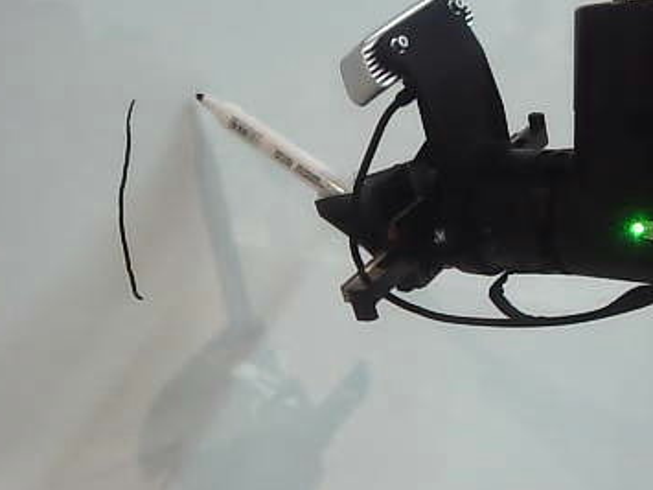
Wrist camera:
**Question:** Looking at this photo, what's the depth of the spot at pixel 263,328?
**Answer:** about 56 centimeters

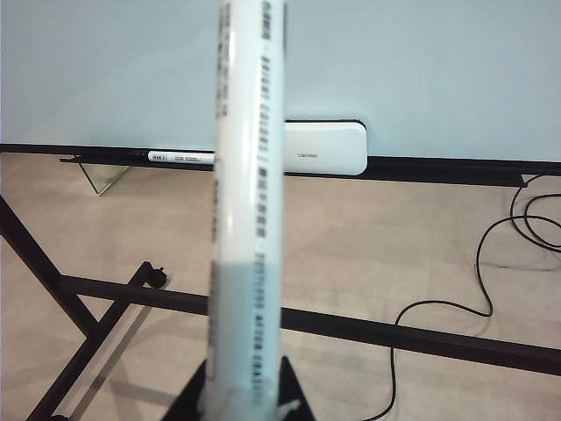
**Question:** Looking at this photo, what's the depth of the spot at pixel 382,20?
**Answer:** about 36 centimeters

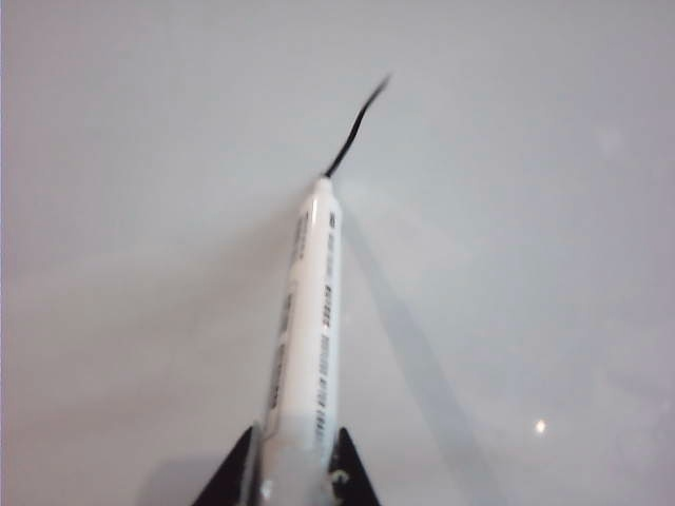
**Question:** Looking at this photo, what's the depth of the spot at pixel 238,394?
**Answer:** about 21 centimeters

